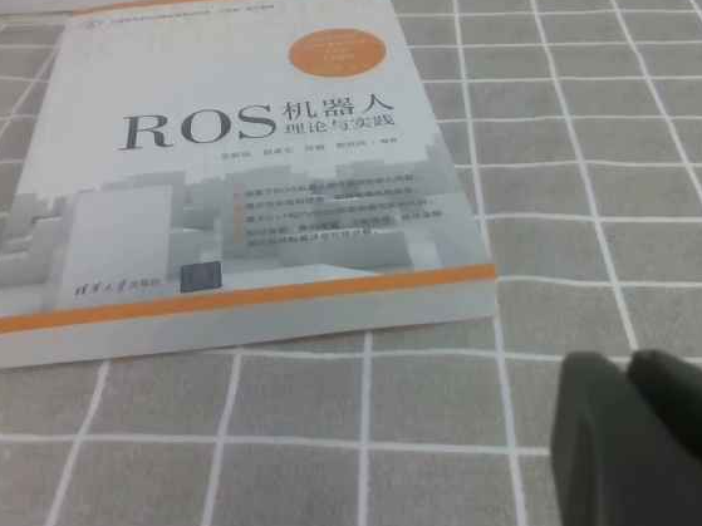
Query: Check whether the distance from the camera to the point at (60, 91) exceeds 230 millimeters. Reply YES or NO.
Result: YES
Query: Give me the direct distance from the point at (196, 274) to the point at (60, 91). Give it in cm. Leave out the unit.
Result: 15.7
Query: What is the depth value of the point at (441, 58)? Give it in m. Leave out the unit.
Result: 0.431
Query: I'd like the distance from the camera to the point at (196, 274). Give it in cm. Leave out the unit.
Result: 27.6
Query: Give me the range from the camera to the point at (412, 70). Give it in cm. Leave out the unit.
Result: 37.8
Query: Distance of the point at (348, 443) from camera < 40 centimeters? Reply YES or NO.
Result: YES
